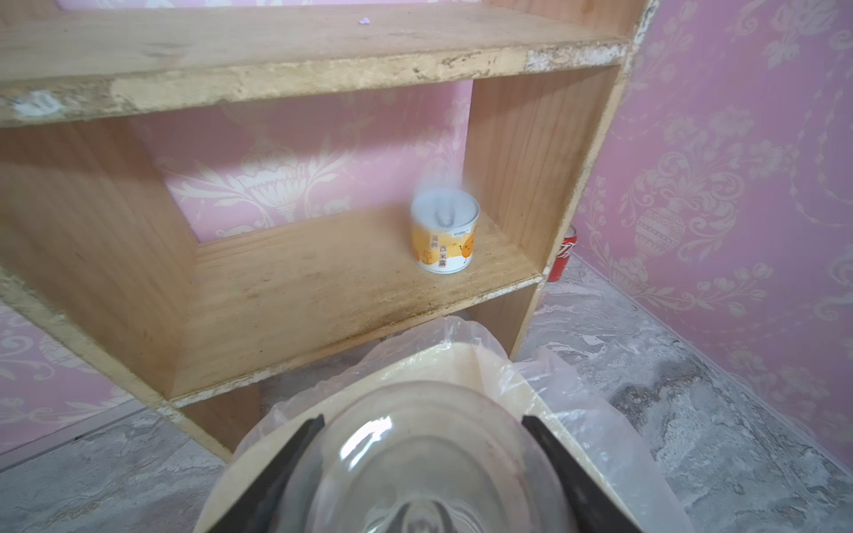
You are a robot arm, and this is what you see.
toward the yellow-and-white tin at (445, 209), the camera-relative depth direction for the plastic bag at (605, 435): farther
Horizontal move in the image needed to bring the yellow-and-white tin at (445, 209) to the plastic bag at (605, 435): right.
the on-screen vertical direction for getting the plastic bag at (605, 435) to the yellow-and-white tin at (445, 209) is up
